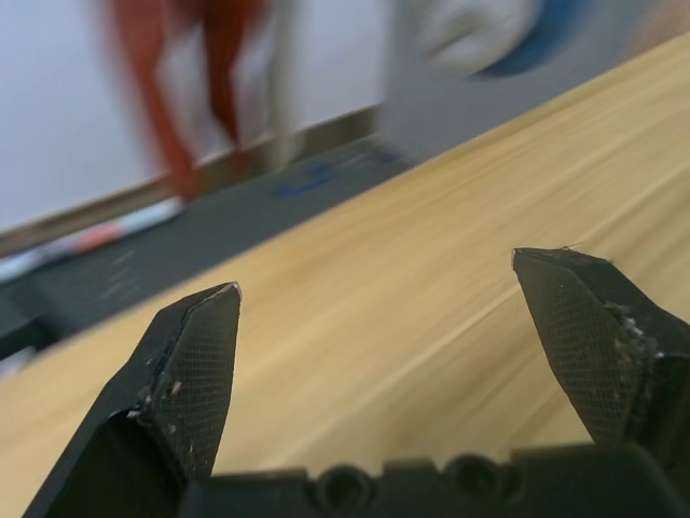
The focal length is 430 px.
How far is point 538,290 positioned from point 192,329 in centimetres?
7.3

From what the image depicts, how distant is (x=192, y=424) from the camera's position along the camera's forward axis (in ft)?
0.236

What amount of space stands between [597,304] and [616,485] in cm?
2.9

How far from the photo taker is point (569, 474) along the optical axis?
0.053 meters

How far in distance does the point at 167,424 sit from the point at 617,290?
7.5 centimetres

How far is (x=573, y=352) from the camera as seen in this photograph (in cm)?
8.1

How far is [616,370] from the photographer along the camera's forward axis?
0.067 metres

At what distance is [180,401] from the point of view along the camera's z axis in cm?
6.8

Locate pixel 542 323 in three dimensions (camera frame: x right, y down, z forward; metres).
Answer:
(0.043, 0.015, 0.096)

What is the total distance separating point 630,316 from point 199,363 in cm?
7.2

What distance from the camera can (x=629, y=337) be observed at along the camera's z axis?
63 millimetres

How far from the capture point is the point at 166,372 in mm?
65

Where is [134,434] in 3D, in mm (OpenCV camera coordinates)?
(-31, 26, 62)

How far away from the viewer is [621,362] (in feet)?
0.214

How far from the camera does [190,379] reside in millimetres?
73

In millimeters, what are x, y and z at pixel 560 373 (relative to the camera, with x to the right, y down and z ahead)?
(44, 25, 89)
